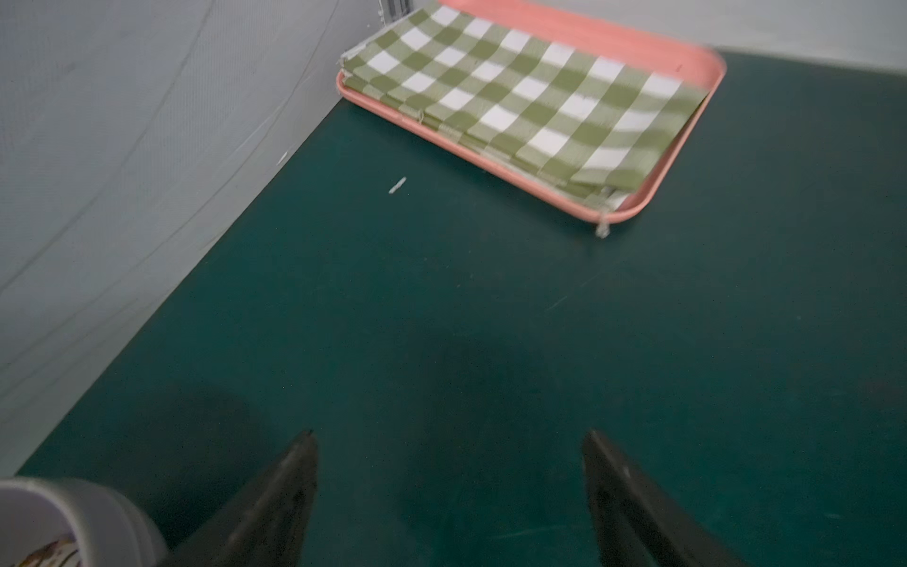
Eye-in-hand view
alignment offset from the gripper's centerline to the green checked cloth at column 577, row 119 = right 4.0 inches, up 3.1 inches
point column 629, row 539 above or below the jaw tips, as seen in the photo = below
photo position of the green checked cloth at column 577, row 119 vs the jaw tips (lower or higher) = higher
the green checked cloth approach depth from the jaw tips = 8.3 inches
